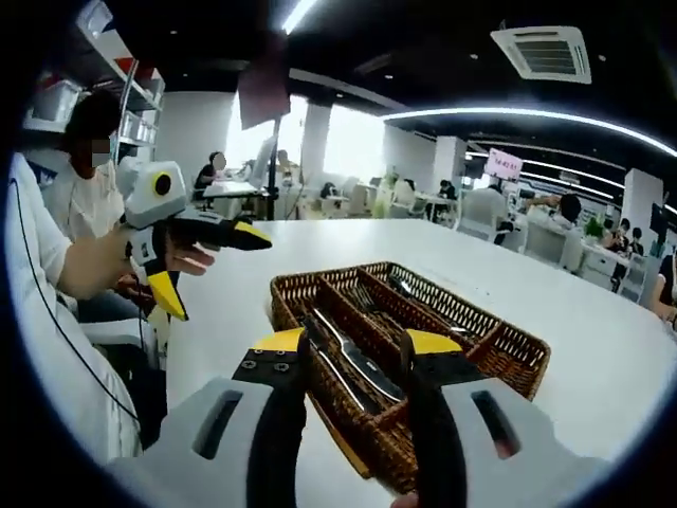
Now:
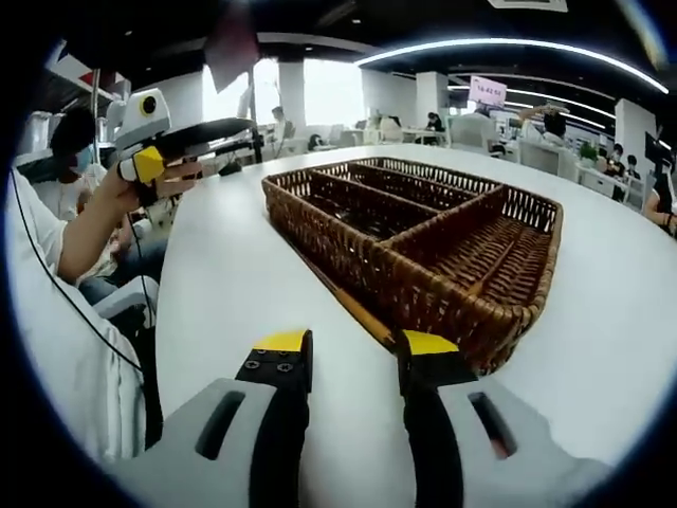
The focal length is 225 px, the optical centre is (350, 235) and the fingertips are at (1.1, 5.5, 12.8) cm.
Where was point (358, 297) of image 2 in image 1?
[348, 439]
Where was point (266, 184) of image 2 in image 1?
[273, 290]
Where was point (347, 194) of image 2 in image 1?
[352, 320]
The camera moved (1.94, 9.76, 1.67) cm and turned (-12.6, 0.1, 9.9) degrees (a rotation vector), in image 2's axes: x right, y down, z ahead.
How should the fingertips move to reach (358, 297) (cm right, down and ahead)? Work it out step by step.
Same point in image 1: (348, 439)
Lens distortion: too large to triangulate
Depth ≈ 15.5 cm
Right of the camera = (x - centre x) × depth / focal length = (358 - 350) × 15.5 / 225 = 0.6 cm
Down from the camera = (y - centre y) × depth / focal length = (297 - 235) × 15.5 / 225 = 4.3 cm
From the fingertips = (right, down, depth) - fingertips = (0.6, 4.3, 15.5) - (1.1, 5.5, 12.8) = (-0.5, -1.2, 2.7) cm
Between the fingers? no
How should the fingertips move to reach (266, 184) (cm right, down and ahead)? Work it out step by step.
Same point in image 1: (273, 290)
Lens distortion: too large to triangulate
Depth ≈ 28.2 cm
Right of the camera ≈ -11.4 cm
Down from the camera ≈ -6.8 cm
From the fingertips = (right, down, depth) - fingertips = (-11.4, -6.8, 28.2) - (1.1, 5.5, 12.8) = (-12.5, -12.3, 15.4) cm
Between the fingers? no
